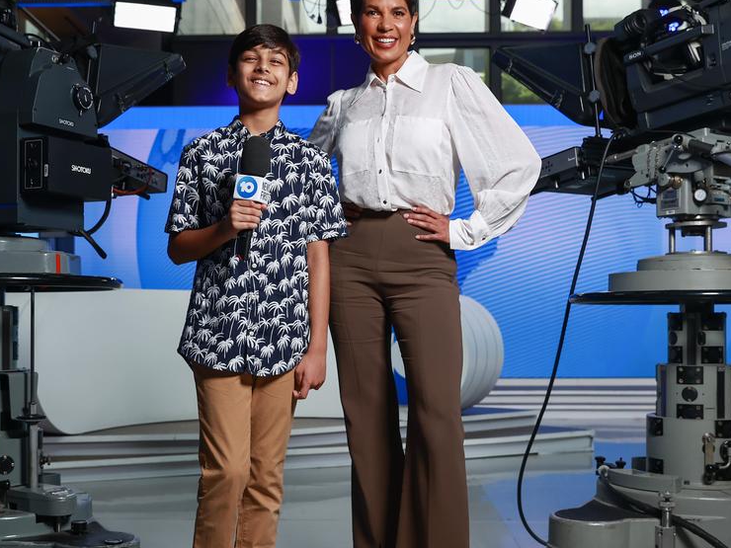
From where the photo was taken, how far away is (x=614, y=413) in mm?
7496

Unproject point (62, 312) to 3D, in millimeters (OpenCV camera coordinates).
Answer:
(-1536, 195, 4690)

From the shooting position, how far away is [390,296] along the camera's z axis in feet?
7.47

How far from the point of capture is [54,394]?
458cm

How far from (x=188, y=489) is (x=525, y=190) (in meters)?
2.74

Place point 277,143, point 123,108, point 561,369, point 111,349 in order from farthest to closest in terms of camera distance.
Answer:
point 561,369, point 111,349, point 123,108, point 277,143

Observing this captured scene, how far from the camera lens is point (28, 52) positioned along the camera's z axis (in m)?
2.32

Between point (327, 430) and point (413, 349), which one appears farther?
point (327, 430)

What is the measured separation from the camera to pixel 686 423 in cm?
263

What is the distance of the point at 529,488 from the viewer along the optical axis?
4499 millimetres

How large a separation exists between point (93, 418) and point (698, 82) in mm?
3442

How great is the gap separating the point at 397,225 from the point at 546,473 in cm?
306

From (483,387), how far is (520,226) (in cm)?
384

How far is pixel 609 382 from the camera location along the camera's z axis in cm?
902

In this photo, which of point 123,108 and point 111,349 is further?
point 111,349

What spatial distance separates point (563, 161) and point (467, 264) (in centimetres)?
663

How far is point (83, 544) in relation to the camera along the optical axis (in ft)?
6.98

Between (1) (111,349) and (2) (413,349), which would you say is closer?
(2) (413,349)

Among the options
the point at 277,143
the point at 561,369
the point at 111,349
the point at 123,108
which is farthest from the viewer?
the point at 561,369

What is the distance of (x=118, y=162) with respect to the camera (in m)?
2.72

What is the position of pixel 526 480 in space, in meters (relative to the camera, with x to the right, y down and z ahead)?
(0.81, 1.04, 4.74)

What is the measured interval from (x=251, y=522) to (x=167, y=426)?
3086mm

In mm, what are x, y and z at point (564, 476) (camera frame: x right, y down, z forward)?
(1023, 1043, 4853)
